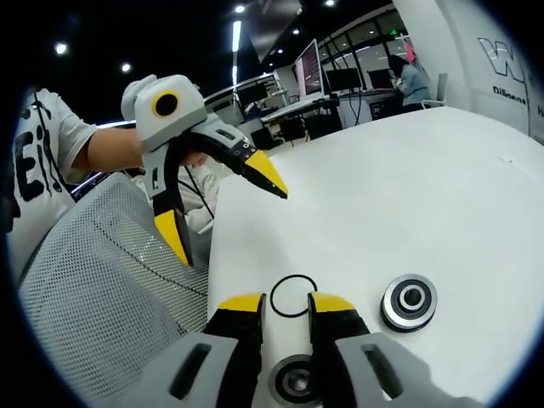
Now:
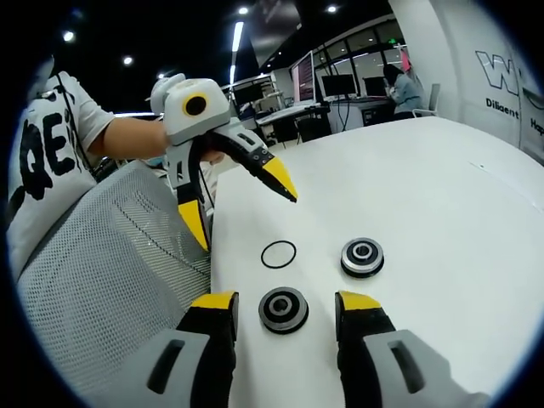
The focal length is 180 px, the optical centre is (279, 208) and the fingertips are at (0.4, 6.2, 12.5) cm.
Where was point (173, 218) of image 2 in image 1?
[154, 233]
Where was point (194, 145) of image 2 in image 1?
[170, 149]
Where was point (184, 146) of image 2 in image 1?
[160, 151]
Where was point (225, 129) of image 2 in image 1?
[202, 127]
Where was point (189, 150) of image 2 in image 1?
[165, 154]
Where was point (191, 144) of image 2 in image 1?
[167, 147]
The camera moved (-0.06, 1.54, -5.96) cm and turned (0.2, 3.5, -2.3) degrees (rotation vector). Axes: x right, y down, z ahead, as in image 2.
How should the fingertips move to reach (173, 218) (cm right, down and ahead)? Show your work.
Match in image 1: (154, 233)
Lens distortion: too large to triangulate
Depth by eye ≈ 24.6 cm
Right of the camera ≈ -16.6 cm
Down from the camera ≈ 1.5 cm
From the fingertips = (right, down, depth) - fingertips = (-16.6, 1.5, 24.6) - (0.4, 6.2, 12.5) = (-17.0, -4.7, 12.1) cm
Between the fingers? no
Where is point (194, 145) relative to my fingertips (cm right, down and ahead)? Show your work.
Match in image 1: (170, 149)
Lens distortion: too large to triangulate
Depth by eye ≈ 18.7 cm
Right of the camera ≈ -10.1 cm
Down from the camera ≈ -7.4 cm
From the fingertips = (right, down, depth) - fingertips = (-10.1, -7.4, 18.7) - (0.4, 6.2, 12.5) = (-10.5, -13.6, 6.2) cm
Between the fingers? no
